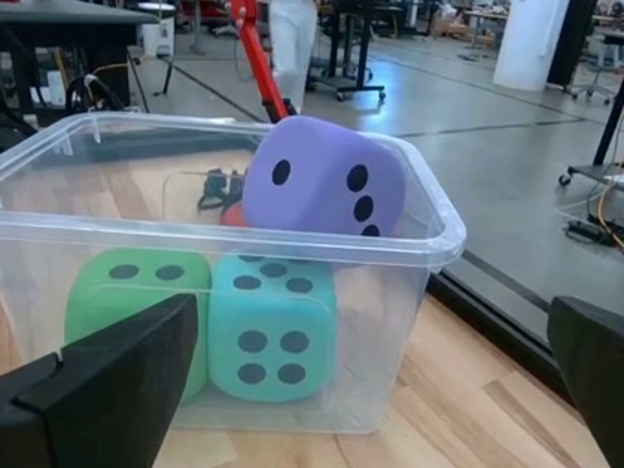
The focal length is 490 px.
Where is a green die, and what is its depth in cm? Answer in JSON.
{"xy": [131, 276], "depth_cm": 23.3}
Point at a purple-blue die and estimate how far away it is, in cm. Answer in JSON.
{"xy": [323, 185], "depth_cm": 28.3}
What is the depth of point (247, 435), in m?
0.301
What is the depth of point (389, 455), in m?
0.297
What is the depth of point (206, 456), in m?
0.284
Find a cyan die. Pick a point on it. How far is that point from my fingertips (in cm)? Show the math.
Where the fingertips would meet: at (376, 314), depth ≈ 10.9 cm
Cyan die: at (271, 321), depth ≈ 25.1 cm
Ahead = object depth − fingertip depth = 25.1 − 10.9 = 14.2 cm
Right of the fingertips ≈ -4.0 cm
Down from the fingertips ≈ 2.8 cm
Distance = √(ahead² + right² + down²) = √(14.2² + (-4.0)² + 2.8²) = 15.0 cm
